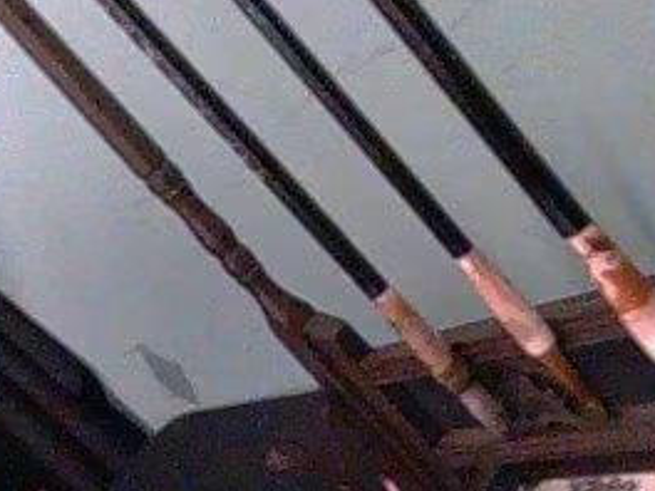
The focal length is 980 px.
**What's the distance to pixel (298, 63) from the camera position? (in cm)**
26.1 cm.

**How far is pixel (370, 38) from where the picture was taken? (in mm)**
428 mm.

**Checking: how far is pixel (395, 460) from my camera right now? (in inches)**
14.9 in.

